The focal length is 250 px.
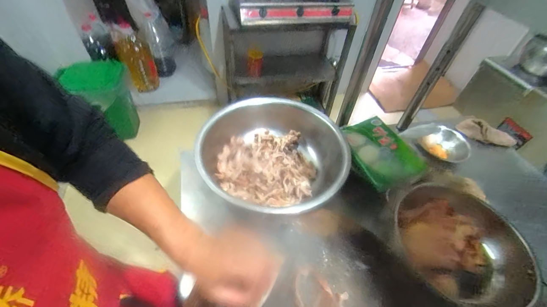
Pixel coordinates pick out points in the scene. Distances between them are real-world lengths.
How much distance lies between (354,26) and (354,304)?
1.43 meters

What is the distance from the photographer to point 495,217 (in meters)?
0.57

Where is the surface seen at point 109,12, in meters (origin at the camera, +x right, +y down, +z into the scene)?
(-1.315, -1.135, 2.004)

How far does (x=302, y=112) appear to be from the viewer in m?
0.76

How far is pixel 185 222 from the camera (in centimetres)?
38.3

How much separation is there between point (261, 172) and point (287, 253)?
20.8 cm

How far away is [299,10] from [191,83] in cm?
132.7

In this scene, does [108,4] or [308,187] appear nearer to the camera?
[308,187]

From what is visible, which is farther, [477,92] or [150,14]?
[150,14]

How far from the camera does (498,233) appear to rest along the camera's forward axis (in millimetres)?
548

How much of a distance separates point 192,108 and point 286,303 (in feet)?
5.94

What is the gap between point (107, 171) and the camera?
1.194ft

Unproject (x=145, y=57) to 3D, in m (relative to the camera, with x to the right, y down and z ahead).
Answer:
(-1.027, -0.772, 2.012)

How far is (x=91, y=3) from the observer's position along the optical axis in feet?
6.63

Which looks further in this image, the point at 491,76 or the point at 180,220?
the point at 491,76

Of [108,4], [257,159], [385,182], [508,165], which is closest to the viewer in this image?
[385,182]

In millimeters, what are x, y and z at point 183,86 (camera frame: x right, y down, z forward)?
(-833, -621, 2314)

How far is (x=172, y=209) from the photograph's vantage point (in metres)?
0.39

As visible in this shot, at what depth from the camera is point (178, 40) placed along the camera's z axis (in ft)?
7.89

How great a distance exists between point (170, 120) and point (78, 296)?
186.7 centimetres

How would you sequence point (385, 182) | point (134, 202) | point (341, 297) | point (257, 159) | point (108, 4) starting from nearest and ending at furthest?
point (134, 202) → point (341, 297) → point (385, 182) → point (257, 159) → point (108, 4)

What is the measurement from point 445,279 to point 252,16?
53.47 inches

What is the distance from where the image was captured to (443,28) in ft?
6.69
